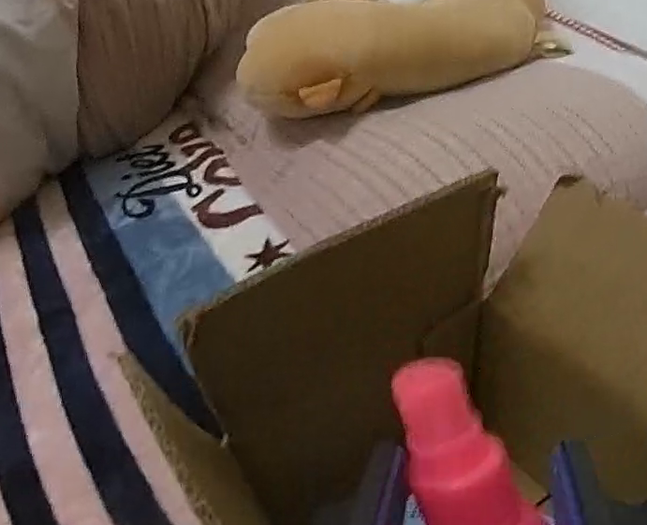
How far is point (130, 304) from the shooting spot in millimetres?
435

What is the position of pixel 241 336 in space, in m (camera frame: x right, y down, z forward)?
(-0.028, 0.024, 0.188)

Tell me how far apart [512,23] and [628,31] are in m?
0.182

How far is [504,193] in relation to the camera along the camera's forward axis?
14.36 inches

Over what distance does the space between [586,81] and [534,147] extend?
116mm

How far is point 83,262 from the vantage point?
0.481m

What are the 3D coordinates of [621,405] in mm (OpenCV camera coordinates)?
(117, 57, 202)

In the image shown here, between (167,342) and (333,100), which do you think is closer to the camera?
(167,342)

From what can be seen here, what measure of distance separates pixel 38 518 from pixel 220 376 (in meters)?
0.213

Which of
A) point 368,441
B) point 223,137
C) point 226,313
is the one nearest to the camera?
point 226,313

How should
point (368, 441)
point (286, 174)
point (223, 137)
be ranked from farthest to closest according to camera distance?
1. point (223, 137)
2. point (286, 174)
3. point (368, 441)

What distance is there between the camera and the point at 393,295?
0.220 metres

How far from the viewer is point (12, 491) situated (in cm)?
31.2

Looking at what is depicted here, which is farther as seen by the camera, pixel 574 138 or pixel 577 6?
pixel 577 6

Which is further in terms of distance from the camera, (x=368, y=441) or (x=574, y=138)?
(x=574, y=138)

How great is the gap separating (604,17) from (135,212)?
55.9cm

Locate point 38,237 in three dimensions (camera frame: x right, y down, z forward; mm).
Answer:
(-285, -29, 518)

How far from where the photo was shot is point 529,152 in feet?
1.244

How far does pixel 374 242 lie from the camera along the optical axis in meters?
0.198

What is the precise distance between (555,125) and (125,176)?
42.8cm

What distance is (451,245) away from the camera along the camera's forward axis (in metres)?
0.222

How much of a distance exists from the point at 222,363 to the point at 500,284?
130mm

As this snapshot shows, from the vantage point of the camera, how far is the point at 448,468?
0.100 meters
